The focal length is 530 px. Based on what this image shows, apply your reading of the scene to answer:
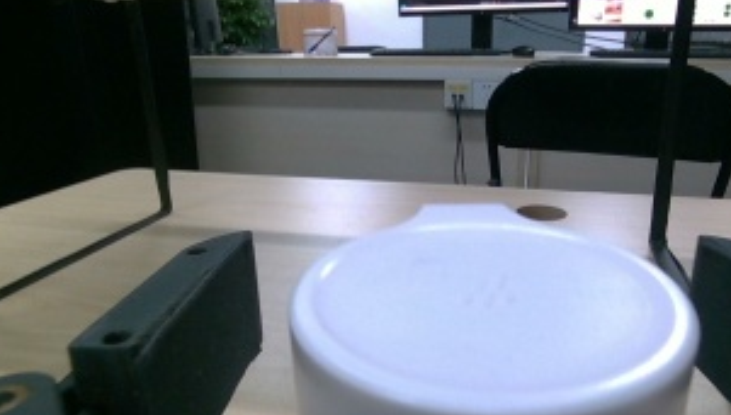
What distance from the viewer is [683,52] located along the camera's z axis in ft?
1.205

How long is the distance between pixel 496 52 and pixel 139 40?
55.62 inches

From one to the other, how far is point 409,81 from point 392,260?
1.594 meters

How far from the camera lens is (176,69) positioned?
1496 mm

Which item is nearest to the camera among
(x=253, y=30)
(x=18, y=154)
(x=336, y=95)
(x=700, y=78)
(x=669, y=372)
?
(x=669, y=372)

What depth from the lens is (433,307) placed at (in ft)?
0.251

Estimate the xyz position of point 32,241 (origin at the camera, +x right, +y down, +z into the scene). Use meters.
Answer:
(-0.290, 0.031, 0.494)

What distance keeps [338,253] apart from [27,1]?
174.5 centimetres

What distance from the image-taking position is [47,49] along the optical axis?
5.015ft

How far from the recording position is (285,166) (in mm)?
1828

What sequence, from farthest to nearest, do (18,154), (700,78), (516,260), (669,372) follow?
(18,154), (700,78), (516,260), (669,372)

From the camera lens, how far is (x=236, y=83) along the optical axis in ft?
5.883

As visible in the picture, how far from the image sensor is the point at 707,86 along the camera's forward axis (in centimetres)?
78.0

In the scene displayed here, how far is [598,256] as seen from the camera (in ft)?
0.283

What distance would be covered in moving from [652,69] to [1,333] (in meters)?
0.865

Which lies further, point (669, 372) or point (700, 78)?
point (700, 78)

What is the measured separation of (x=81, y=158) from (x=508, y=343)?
1.781 metres

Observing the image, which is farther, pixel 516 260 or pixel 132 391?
pixel 516 260

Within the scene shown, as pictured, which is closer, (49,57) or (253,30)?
(49,57)

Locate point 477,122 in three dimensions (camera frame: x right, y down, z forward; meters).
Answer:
(0.344, -0.259, 1.592)

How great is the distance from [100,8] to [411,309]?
1676 mm

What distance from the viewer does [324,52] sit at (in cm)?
184.0

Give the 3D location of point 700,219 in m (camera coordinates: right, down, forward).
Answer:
(0.319, 0.011, 0.469)
